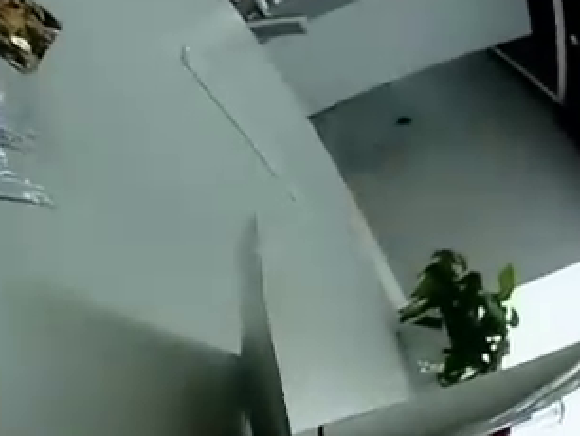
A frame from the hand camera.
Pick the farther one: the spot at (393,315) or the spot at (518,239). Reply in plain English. The spot at (518,239), it's more distant.
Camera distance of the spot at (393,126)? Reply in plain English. Somewhere near 3.51 metres.
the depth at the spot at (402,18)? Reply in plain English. Somewhere near 2.68 metres.
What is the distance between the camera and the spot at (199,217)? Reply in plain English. The camera is 0.25 metres from the spot at (199,217).
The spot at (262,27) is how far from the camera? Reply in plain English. 1.72 metres, roughly.
